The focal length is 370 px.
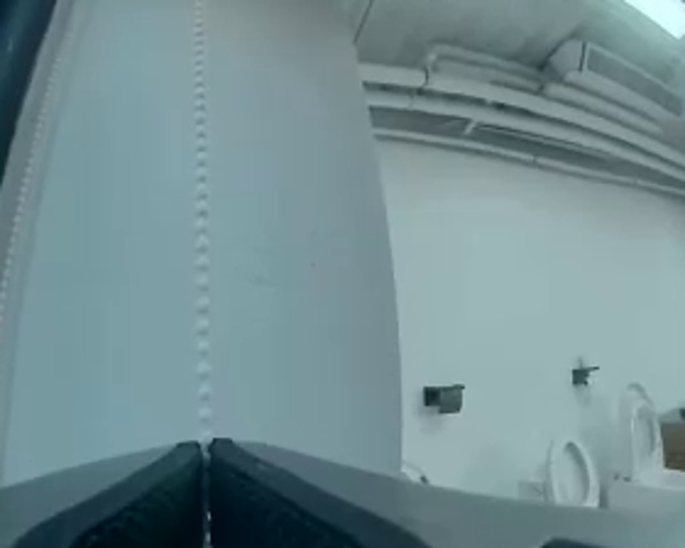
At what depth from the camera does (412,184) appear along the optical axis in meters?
2.212

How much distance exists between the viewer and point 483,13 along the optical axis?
5.824ft

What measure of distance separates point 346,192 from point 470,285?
2104mm

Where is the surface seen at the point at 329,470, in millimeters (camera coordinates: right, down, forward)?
(-1, 49, 90)

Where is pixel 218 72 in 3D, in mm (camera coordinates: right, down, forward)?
(-71, -131, 209)

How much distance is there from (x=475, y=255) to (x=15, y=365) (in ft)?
7.644

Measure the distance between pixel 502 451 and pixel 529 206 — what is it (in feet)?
4.985

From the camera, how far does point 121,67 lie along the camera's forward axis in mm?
189

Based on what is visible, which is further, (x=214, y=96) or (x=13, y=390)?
(x=214, y=96)

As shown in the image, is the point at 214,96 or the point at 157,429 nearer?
the point at 157,429

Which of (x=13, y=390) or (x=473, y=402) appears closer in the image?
(x=13, y=390)

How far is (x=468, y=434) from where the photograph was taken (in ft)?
6.366

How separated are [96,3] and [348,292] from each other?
27.7cm

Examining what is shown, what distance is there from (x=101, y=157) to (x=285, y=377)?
159 millimetres

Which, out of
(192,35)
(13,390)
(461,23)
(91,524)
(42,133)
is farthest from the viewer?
(461,23)

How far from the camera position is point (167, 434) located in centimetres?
15.3

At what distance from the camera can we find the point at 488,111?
208.0 centimetres

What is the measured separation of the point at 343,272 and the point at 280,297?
0.121 feet

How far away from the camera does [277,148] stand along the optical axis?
207mm

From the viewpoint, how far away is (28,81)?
6.26 inches

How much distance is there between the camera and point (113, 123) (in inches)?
7.01

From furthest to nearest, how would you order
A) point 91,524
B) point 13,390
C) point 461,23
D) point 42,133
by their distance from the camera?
point 461,23, point 42,133, point 13,390, point 91,524

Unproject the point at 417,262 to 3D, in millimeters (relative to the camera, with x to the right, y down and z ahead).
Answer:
(398, -58, 2076)
